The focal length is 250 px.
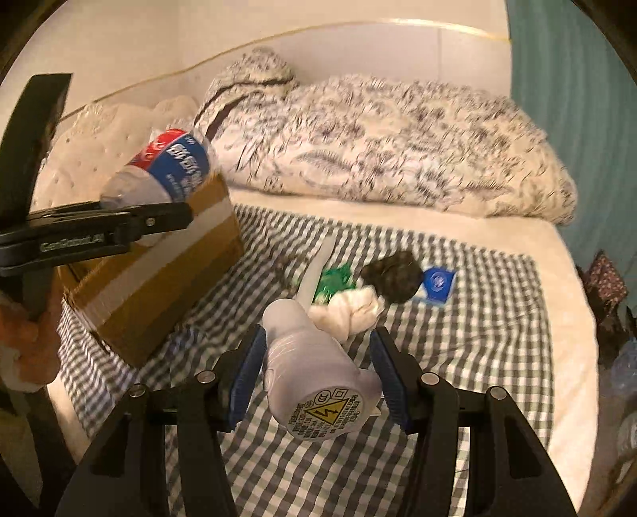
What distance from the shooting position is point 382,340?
0.10m

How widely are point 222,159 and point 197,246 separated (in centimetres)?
35.7

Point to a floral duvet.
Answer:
[398, 151]

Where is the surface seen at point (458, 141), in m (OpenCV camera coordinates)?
(0.303, -0.270, 0.415)

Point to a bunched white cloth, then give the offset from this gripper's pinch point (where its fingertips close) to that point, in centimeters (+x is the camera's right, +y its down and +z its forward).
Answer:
(354, 310), offset (4.0, 1.2, 14.6)

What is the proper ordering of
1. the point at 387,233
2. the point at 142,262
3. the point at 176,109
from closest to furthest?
1. the point at 142,262
2. the point at 387,233
3. the point at 176,109

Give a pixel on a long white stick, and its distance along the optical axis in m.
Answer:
[316,270], 0.335 m

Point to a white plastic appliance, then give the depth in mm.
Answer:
(314, 358), 95 mm

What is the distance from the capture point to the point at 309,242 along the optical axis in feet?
1.39

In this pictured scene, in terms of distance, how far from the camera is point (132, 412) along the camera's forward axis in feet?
0.16

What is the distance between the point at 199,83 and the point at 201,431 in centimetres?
204.9

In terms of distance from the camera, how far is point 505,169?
0.38 metres

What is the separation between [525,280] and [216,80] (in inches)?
46.34

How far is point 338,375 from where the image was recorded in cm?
8.8

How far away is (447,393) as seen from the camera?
62 millimetres

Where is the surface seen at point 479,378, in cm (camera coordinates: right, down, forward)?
(17.7, 12.2, 20.8)

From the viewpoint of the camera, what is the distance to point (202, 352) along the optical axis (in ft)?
0.84

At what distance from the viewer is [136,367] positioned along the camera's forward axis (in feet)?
0.81

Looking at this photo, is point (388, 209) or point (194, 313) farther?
point (388, 209)

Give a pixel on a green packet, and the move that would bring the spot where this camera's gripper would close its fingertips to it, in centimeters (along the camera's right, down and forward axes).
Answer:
(334, 278), offset (2.1, -2.1, 20.3)

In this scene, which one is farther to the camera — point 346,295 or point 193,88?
point 193,88

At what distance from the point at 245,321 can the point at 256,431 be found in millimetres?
150

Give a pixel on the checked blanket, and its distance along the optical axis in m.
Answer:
(477,338), 0.231 m
